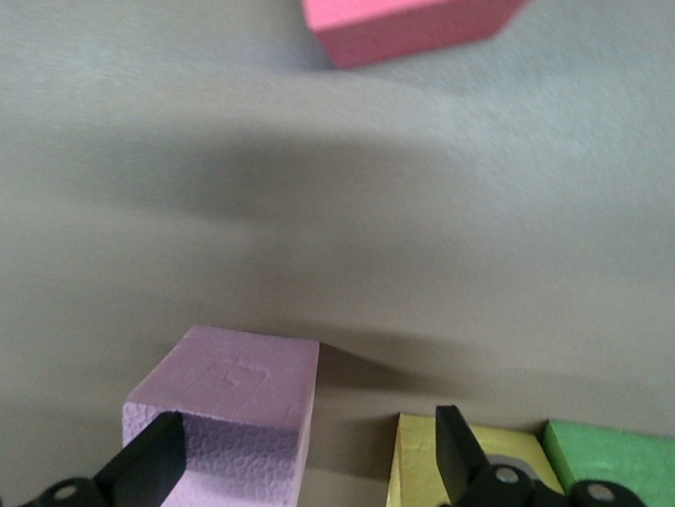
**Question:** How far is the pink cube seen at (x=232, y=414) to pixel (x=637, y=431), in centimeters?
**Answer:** about 17.2 cm

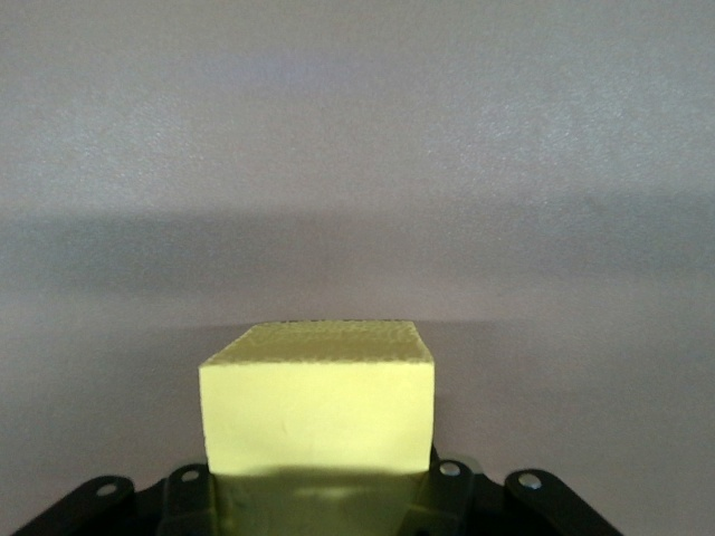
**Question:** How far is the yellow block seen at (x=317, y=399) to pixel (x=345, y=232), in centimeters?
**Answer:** about 7.1 cm

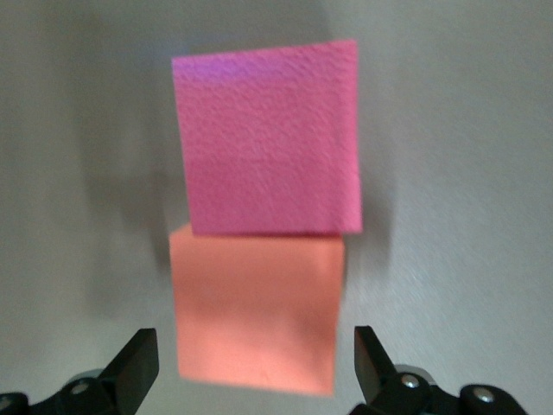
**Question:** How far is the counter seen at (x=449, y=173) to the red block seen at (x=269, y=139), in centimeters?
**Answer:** about 9.7 cm

